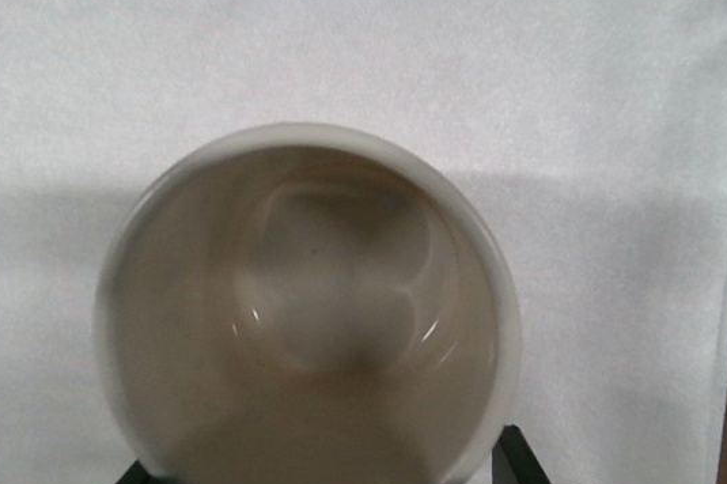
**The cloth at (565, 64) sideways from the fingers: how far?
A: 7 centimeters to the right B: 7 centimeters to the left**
A: 7 centimeters to the right

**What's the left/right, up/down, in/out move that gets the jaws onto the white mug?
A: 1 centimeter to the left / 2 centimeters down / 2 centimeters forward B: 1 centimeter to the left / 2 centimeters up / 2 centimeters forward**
B: 1 centimeter to the left / 2 centimeters up / 2 centimeters forward

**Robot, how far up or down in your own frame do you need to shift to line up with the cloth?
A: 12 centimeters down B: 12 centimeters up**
B: 12 centimeters up

